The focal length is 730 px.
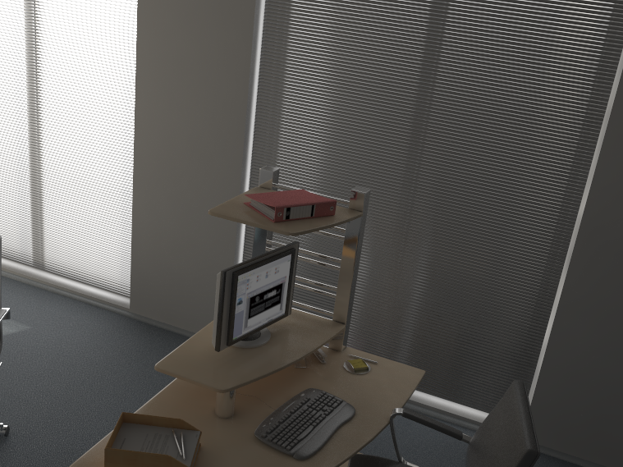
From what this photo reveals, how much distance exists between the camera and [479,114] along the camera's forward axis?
394 centimetres

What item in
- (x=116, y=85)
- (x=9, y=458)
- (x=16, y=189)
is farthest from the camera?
(x=16, y=189)

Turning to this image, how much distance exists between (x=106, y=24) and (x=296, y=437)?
320cm

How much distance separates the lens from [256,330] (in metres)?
3.24

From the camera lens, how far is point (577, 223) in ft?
13.0

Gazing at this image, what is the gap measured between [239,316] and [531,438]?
1277mm

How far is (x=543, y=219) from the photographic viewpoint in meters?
3.96

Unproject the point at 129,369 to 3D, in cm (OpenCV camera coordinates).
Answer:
(-115, 86, 456)

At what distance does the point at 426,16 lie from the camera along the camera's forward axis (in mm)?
3912

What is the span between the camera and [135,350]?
15.7 ft

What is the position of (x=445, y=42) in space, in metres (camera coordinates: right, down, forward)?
(0.71, -1.02, 3.91)

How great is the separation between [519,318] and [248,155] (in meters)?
1.91

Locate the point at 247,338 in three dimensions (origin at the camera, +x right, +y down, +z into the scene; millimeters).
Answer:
(-290, 476, 3283)

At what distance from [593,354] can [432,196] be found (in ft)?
4.08

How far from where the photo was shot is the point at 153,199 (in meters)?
4.86

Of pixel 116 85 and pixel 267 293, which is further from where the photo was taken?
pixel 116 85

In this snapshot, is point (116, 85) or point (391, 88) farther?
point (116, 85)

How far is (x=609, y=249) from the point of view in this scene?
3.81m

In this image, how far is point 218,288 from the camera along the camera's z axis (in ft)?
9.84

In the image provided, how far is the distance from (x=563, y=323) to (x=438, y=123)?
51.4 inches

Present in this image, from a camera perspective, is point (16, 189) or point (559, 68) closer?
point (559, 68)

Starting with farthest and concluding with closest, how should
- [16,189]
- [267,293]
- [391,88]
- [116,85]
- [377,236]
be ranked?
1. [16,189]
2. [116,85]
3. [377,236]
4. [391,88]
5. [267,293]

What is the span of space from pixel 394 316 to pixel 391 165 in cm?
95
